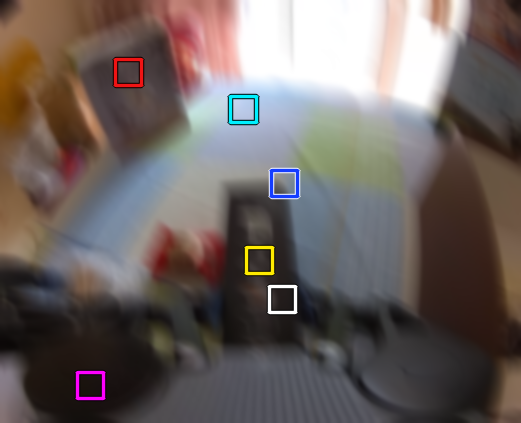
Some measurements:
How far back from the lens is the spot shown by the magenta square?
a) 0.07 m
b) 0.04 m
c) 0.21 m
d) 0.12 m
b) 0.04 m
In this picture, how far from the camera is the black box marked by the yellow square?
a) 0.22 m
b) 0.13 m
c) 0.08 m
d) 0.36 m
b) 0.13 m
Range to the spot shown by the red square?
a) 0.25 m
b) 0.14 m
a) 0.25 m
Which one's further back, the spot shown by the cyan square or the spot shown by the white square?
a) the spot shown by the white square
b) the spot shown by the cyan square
b) the spot shown by the cyan square
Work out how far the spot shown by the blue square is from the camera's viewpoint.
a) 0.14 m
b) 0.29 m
b) 0.29 m
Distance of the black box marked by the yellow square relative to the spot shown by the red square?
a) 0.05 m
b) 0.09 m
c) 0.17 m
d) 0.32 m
d) 0.32 m
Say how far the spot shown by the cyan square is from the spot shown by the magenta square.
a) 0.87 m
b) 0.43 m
b) 0.43 m
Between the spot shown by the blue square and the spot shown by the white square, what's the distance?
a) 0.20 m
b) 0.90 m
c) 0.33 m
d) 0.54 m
a) 0.20 m
